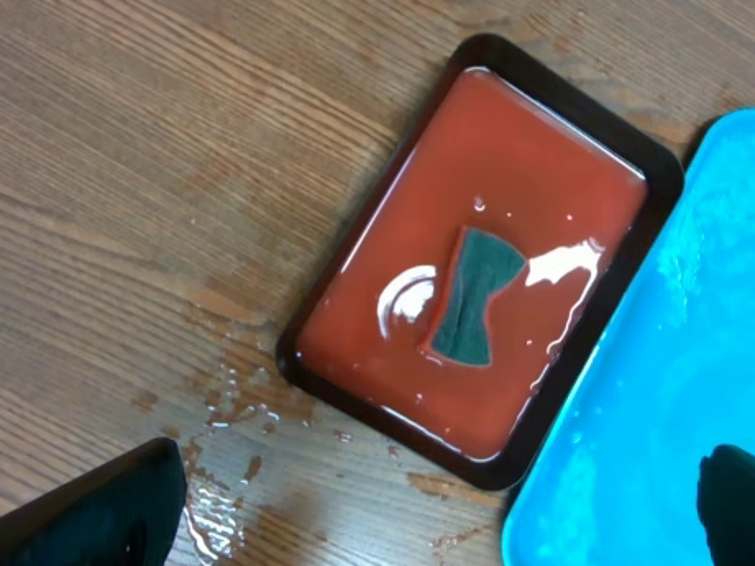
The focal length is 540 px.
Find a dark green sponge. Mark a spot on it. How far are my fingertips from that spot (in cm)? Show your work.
Where the fingertips would meet: at (438, 469), depth: about 9.5 cm
Dark green sponge: at (473, 296), depth: about 38.6 cm
Forward = object depth - fingertip depth = 38.6 - 9.5 = 29.1 cm
Right of the fingertips: about 2.2 cm
Down from the fingertips: about -2.3 cm
Straight-line distance = sqrt(forward^2 + right^2 + down^2) = sqrt(29.1^2 + 2.2^2 + (-2.3)^2) = 29.3 cm
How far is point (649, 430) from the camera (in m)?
0.407
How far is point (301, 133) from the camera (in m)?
0.376
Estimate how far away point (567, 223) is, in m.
0.396
